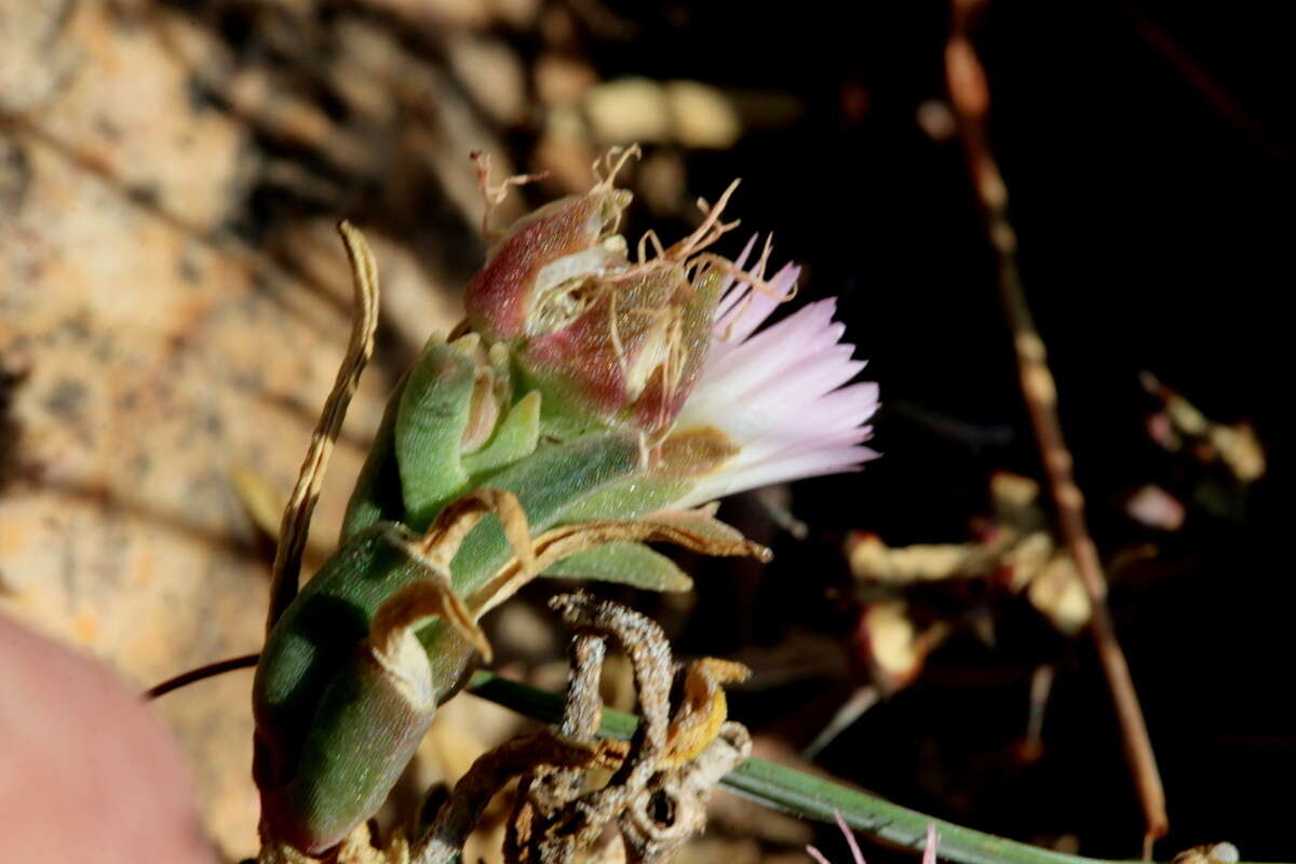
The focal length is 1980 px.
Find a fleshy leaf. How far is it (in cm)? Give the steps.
Pixel: (433, 430)
Endpoints: (420, 530), (445, 342)
Span in pixels = sqrt((445 - 420)**2 + (530 - 342)**2) = 190 px
Physical span ~ 1.0 cm
Distance from the camera = focal length * physical span / span in pixels = 1980 * 1.0 / 190 = 10.4 cm
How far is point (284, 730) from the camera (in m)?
0.106
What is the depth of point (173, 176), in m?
0.146
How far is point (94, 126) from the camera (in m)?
0.142
